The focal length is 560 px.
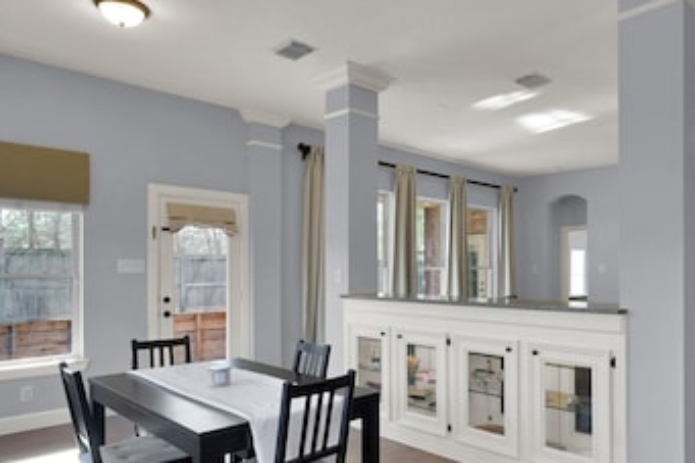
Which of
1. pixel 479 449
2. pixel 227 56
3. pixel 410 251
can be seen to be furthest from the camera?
pixel 410 251

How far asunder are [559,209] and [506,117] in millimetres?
3943

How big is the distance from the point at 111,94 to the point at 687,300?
480 centimetres

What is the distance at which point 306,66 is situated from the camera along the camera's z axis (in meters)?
4.64

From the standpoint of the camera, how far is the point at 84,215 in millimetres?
5082

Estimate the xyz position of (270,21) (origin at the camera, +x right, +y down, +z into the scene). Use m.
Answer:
(-0.47, -1.37, 3.91)

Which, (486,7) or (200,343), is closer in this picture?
(486,7)

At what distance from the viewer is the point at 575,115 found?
18.6 ft

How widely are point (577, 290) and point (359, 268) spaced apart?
592 centimetres

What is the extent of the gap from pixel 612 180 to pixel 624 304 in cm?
627

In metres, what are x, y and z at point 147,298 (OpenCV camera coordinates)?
(-1.71, 0.62, 5.29)

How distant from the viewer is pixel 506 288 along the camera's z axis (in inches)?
339

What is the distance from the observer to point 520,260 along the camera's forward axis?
9.10m

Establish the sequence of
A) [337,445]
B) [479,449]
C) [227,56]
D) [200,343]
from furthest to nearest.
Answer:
[200,343] → [227,56] → [479,449] → [337,445]

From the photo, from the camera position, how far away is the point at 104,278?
5120 millimetres

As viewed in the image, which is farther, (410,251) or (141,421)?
(410,251)

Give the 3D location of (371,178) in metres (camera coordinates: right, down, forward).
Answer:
(0.24, -0.43, 4.69)

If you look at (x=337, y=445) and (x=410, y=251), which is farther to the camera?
(x=410, y=251)

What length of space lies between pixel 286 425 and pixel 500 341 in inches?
67.4

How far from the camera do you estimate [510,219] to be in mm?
8794

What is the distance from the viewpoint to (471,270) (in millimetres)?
8463

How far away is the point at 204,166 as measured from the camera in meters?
5.70

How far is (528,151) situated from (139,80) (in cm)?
476
